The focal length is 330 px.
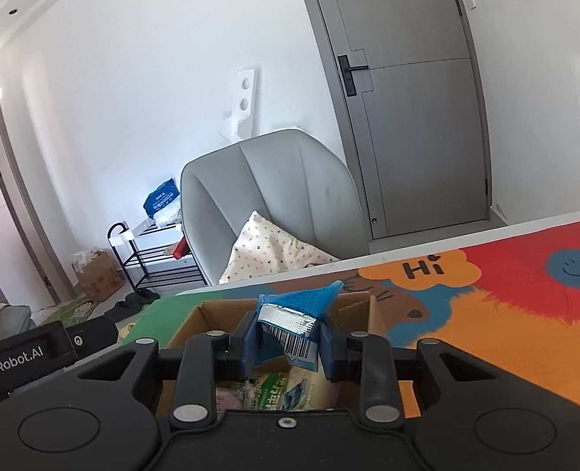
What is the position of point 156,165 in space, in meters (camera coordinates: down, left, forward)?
(-0.448, 0.842, 1.916)

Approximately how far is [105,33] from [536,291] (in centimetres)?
235.4

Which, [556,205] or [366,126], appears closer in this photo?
[556,205]

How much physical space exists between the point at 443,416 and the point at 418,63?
1.83 meters

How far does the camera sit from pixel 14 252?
210.8 centimetres

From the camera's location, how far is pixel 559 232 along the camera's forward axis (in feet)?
1.20

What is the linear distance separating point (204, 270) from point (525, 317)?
0.66 metres

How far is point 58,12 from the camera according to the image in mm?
1459

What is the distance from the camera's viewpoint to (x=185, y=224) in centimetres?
73.9

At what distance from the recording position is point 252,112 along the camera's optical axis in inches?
64.94

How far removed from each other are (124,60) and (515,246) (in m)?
2.14

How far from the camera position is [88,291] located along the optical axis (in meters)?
2.17

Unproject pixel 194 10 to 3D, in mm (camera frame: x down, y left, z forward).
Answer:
(-1278, 539, 1471)

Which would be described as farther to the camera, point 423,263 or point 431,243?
point 431,243

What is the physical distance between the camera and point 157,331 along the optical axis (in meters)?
0.43

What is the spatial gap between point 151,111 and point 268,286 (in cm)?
174.1

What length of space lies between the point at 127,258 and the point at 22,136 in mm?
1367

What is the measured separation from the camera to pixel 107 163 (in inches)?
76.71

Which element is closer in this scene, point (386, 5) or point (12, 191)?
point (386, 5)

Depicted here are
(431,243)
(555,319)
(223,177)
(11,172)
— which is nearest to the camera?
(555,319)

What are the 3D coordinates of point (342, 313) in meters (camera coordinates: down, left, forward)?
(0.058, -0.039, 0.237)

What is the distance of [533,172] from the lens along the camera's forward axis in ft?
3.75

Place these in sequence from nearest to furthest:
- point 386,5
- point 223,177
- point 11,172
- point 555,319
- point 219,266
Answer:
point 555,319 → point 219,266 → point 223,177 → point 386,5 → point 11,172
